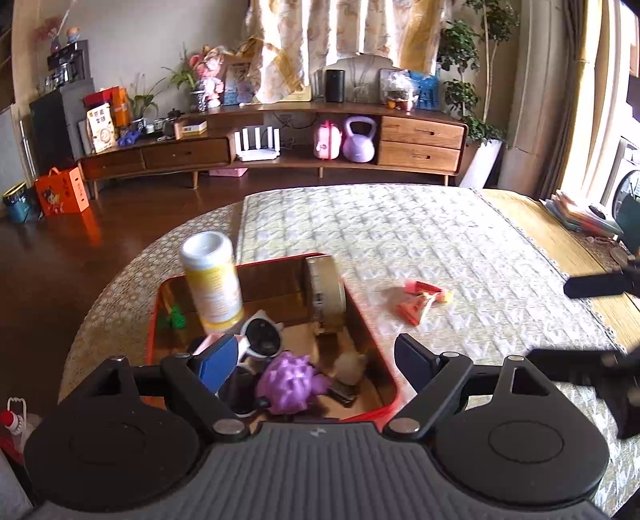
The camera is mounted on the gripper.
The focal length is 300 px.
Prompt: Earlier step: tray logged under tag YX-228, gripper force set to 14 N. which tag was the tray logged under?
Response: YX-228

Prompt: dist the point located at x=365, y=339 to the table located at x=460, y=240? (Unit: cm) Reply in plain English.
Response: The Euclidean distance from the point located at x=365, y=339 to the table located at x=460, y=240 measures 30cm.

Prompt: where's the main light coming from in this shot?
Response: window behind the curtains

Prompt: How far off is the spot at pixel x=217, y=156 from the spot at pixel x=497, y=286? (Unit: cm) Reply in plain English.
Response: The spot at pixel x=217, y=156 lies at a distance from the spot at pixel x=497, y=286 of about 160cm.

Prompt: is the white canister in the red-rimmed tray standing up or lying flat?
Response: It's propped upright, leaning slightly.

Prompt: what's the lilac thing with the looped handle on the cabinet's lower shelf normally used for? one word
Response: exercise

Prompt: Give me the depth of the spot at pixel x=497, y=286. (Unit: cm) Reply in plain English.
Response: The z-distance from the camera to the spot at pixel x=497, y=286 is 37cm.

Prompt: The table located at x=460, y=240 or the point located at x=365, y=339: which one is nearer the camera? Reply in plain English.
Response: Between the point located at x=365, y=339 and the table located at x=460, y=240, the nearer to the camera turns out to be the point located at x=365, y=339.

